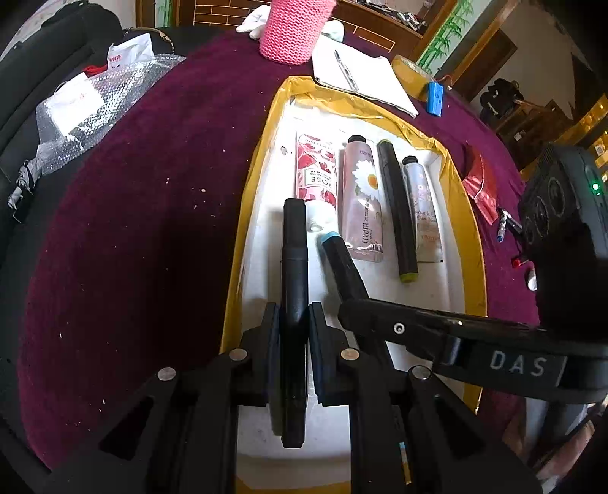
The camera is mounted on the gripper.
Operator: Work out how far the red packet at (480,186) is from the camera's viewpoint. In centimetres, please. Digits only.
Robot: 24.8
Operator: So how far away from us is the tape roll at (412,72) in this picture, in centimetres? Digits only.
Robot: 29.7
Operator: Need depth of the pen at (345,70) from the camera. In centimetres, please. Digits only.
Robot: 26.7
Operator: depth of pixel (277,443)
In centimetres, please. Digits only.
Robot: 10.6
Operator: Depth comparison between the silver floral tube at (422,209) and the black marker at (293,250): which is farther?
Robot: silver floral tube
